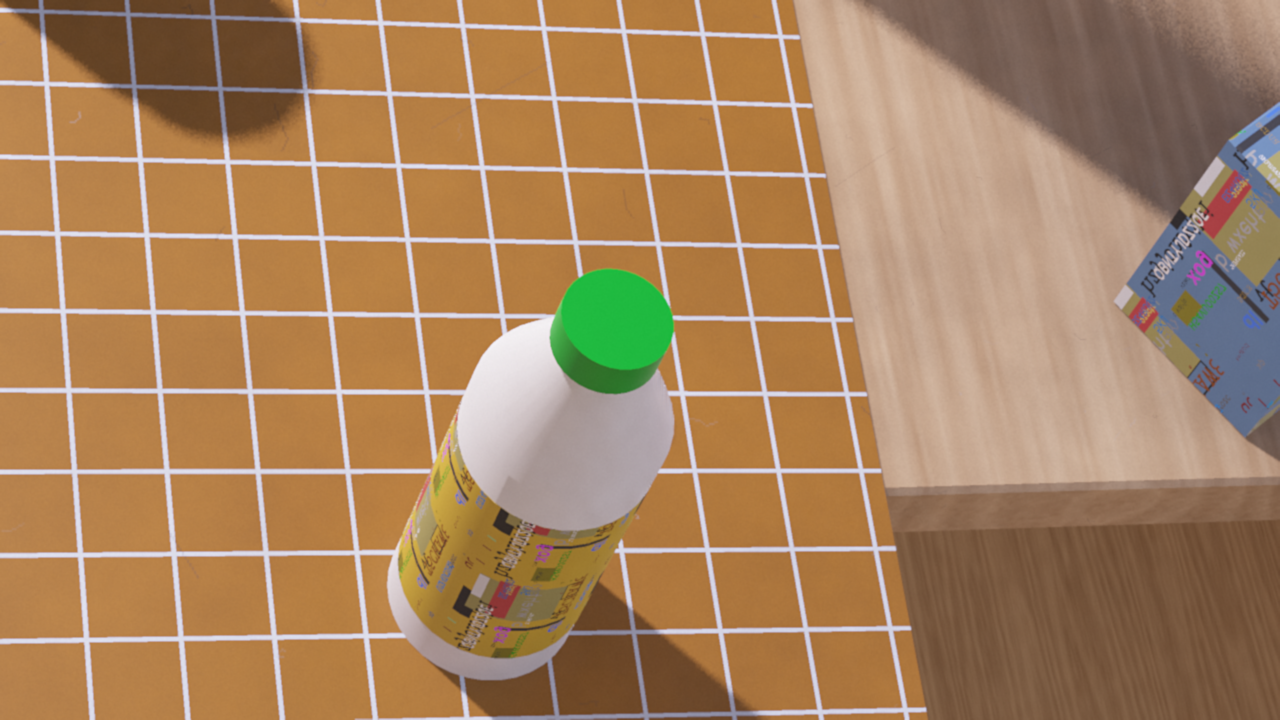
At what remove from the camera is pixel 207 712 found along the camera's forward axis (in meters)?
1.043

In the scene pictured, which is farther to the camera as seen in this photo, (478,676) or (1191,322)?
(1191,322)

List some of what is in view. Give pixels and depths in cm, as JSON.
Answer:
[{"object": "bottle", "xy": [537, 481], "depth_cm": 97.5}]

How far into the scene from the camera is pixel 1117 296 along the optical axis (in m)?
1.194

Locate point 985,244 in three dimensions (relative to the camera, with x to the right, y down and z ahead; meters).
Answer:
(0.111, -0.037, 1.196)

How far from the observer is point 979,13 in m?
1.243

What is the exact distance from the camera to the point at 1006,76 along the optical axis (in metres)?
1.233

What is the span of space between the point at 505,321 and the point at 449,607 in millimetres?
123

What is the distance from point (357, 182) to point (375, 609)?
0.146m

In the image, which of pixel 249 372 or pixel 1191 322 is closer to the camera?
pixel 249 372

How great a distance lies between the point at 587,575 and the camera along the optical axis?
1026 mm

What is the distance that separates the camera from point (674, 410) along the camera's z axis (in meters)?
1.133

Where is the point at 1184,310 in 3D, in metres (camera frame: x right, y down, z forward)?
(0.172, -0.016, 1.173)

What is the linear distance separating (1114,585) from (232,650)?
36.45 inches

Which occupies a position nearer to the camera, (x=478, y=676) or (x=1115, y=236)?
(x=478, y=676)

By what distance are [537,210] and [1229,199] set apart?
21.3 centimetres

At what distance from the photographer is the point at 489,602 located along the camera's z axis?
1.030 m

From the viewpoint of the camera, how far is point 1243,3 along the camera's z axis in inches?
50.22
